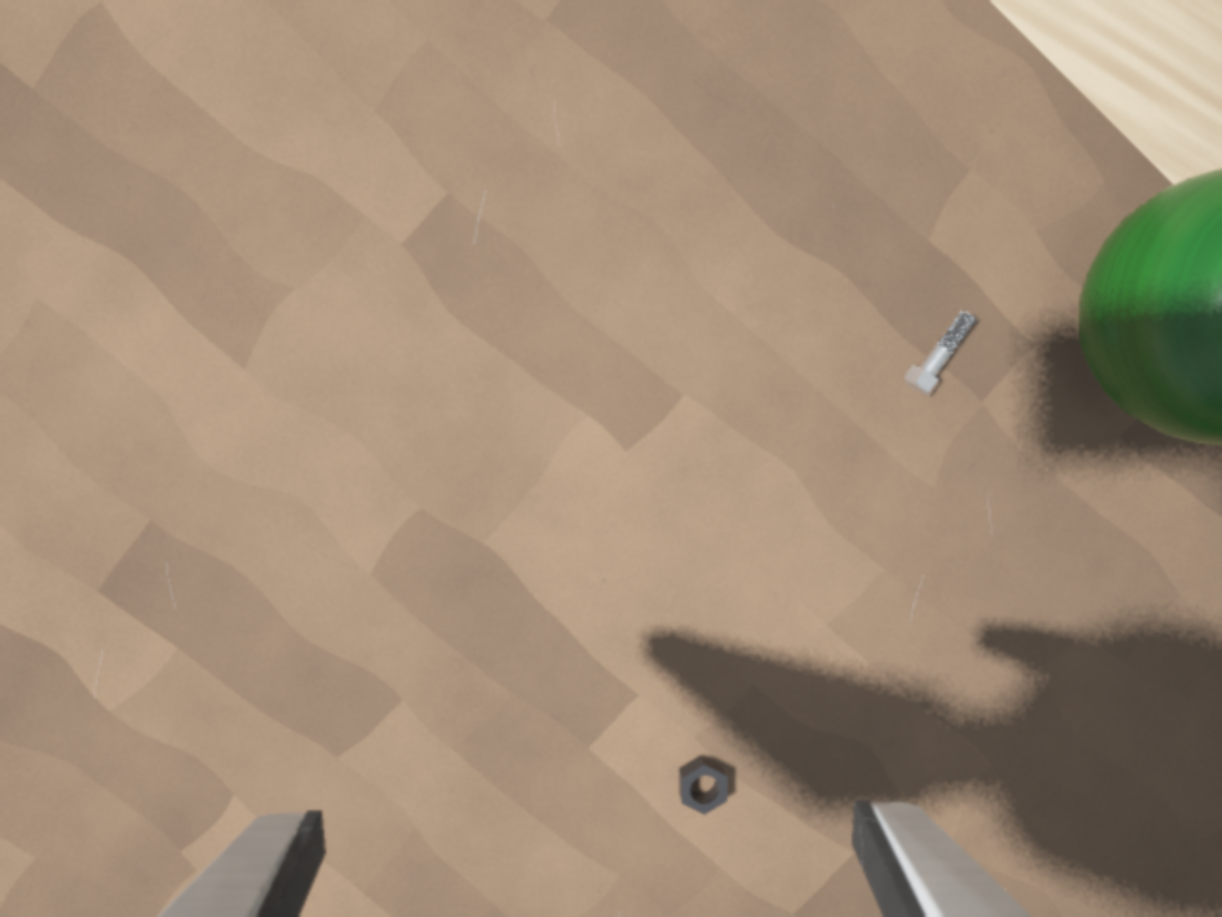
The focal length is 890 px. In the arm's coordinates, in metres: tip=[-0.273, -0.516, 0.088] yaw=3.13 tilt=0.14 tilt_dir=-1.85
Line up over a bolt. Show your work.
Bolt: pixel (938, 356)
Spot straight below the gripper: (573, 605)
Offset right in the picture ≈ 0.099 m
Offset up in the picture ≈ 0.068 m
Picture right, in the arm's axes = (cos(yaw), sin(yaw)) = (cos(3.13), sin(3.13)) = (-1.000, 0.012)
Picture up, in the arm's axes = (-sin(yaw), cos(yaw)) = (-0.012, -1.000)
Move = offset right × picture right + offset up × picture up = 0.099 × (-1.000, 0.012) + 0.068 × (-0.012, -1.000) = (-0.100, -0.067) m
Goal = tip + move = (-0.273, -0.516) + (-0.100, -0.067) = (-0.373, -0.583) m
Length of the move = √((-0.100)² + (-0.067)²) = 0.120 m
Lined up already (within 0.02 m)? 0.120 ≥ 0.02, so no
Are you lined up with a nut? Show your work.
Nut: pixel (707, 797)
Spot straight below the gripper: (573, 605)
Offset right in the picture ≈ 0.038 m
Offset up in the picture ≈ -0.057 m
Picture right, in the arm's axes = (cos(yaw), sin(yaw)) = (cos(3.13), sin(3.13)) = (-1.000, 0.012)
Picture up, in the arm's axes = (-sin(yaw), cos(yaw)) = (-0.012, -1.000)
Move = offset right × picture right + offset up × picture up = 0.038 × (-1.000, 0.012) + (-0.057) × (-0.012, -1.000) = (-0.037, 0.057) m
Goal = tip + move = (-0.273, -0.516) + (-0.037, 0.057) = (-0.310, -0.459) m
Length of the move = √((-0.037)² + 0.057²) = 0.068 m
Lined up (within 0.02 m)? 0.068 ≥ 0.02, so no
